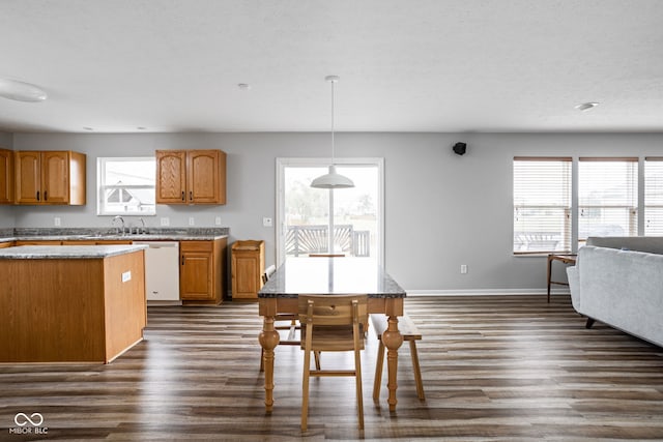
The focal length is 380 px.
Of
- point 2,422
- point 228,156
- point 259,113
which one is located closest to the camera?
point 2,422

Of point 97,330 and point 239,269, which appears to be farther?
point 239,269

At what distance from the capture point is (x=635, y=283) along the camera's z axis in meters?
3.23

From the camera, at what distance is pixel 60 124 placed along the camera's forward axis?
4984 mm

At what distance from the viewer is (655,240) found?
4398 mm

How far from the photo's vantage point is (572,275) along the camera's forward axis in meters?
4.14

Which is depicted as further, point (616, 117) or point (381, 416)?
point (616, 117)

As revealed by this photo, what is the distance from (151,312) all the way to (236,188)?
199 cm

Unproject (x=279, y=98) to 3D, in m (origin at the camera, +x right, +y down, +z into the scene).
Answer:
(-0.54, -1.25, 3.90)

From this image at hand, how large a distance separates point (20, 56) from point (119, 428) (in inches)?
108

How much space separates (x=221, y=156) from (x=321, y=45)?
3.03 m

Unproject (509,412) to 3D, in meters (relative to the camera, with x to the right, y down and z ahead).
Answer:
(1.06, 1.15, 2.28)

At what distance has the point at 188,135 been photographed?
219 inches

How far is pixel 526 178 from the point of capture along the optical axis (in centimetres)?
560

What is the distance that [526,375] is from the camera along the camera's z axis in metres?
2.80

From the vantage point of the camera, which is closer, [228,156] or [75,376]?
[75,376]

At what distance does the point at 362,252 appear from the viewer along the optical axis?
564 cm

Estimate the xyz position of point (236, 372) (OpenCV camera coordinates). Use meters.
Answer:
(-0.71, 1.14, 2.86)

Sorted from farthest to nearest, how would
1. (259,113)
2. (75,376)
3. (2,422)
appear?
(259,113) > (75,376) > (2,422)

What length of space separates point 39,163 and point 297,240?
3685mm

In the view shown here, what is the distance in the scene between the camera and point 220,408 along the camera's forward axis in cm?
234

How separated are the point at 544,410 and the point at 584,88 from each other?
293cm

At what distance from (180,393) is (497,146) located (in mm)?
5085
